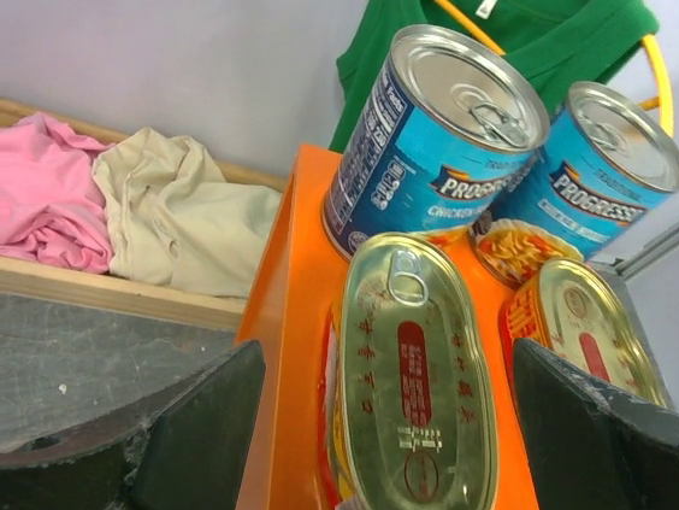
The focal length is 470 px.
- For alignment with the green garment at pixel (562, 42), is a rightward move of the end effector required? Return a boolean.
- true
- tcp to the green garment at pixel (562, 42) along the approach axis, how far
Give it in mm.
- 253 mm
